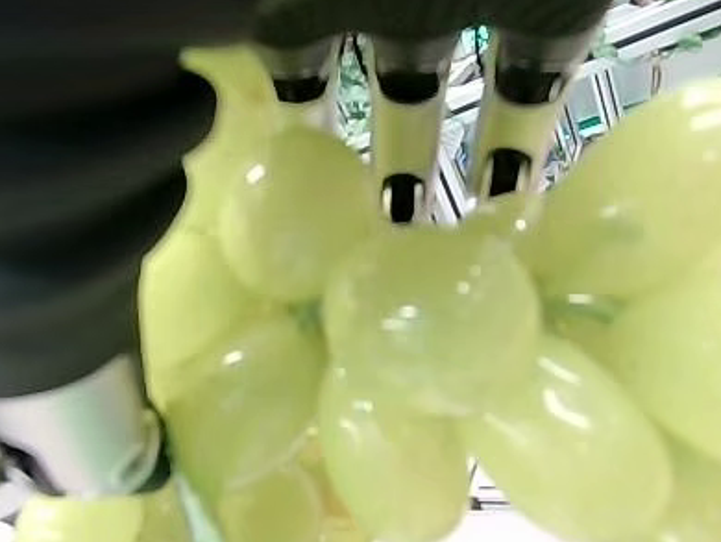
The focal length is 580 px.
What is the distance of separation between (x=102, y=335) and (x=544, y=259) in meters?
0.073

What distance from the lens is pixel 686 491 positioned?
0.087 metres

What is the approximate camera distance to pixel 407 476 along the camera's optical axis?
97 mm

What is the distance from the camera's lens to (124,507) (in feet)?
0.334

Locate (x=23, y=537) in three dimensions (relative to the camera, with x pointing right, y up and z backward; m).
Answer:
(-0.065, -0.051, -0.104)

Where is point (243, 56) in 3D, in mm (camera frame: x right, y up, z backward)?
(-22, 40, -116)

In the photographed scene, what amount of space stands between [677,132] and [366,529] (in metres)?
0.084

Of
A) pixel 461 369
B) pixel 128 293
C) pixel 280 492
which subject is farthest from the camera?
pixel 280 492

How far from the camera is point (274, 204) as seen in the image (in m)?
0.108

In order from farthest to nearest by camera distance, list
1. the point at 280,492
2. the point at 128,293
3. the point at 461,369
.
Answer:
the point at 280,492 > the point at 461,369 > the point at 128,293

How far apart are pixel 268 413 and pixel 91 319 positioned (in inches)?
1.76

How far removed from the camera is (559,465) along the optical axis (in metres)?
0.086

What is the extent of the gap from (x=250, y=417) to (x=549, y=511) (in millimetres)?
51

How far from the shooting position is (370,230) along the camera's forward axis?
4.52 inches

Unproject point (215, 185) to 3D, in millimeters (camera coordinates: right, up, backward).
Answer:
(-29, 17, -118)

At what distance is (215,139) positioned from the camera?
12.2 cm

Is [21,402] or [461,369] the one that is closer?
[21,402]

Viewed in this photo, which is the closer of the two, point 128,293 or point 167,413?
point 128,293

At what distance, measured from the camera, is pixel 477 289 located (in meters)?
0.089

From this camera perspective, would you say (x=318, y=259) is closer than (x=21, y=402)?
No

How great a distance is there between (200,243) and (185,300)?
1.2 centimetres

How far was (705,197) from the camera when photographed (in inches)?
3.54
